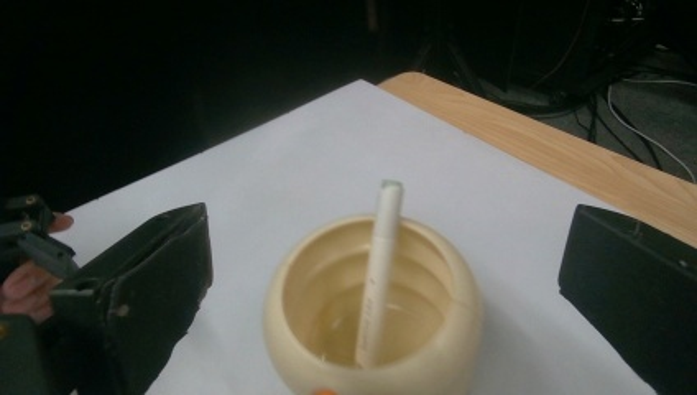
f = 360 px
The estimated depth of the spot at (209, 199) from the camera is 37.8cm.
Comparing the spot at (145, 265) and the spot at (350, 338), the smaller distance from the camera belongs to the spot at (145, 265).
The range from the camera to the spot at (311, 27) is 107.7cm.
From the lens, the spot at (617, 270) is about 7.2cm away.
